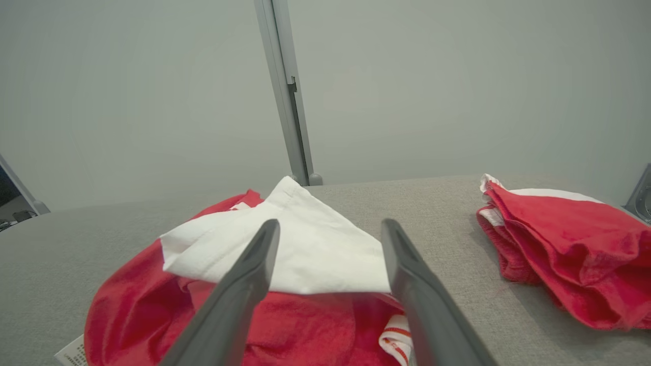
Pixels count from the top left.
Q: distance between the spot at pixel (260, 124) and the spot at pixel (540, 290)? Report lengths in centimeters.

It comes to 66.6 centimeters.

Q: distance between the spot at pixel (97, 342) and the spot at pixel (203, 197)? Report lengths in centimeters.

It comes to 30.0 centimeters.

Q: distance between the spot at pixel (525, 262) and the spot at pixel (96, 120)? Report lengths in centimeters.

It comes to 101.6 centimeters.

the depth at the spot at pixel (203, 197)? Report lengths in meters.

Roughly 0.441 meters from the viewpoint.

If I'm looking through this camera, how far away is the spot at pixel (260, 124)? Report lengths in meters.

It's roughly 0.687 meters from the lens.

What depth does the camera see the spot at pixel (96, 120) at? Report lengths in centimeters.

I'd estimate 71.3 centimeters.

